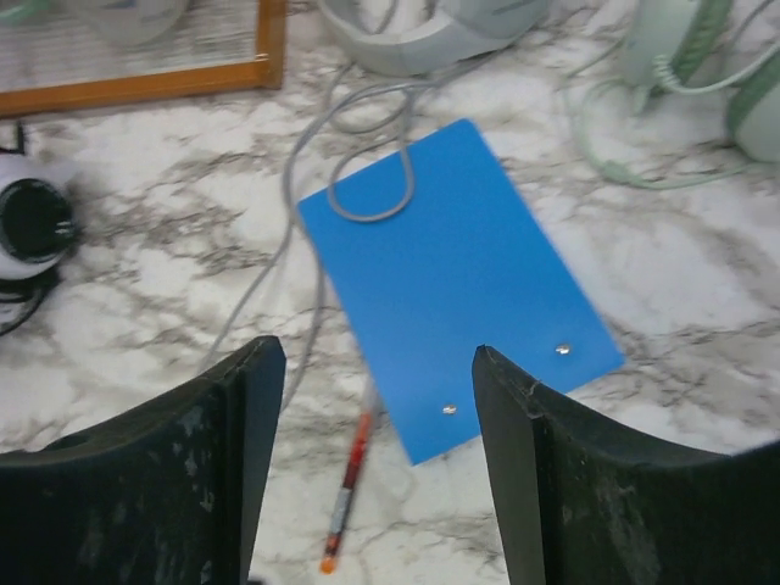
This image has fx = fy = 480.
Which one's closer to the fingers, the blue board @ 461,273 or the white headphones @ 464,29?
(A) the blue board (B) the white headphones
A

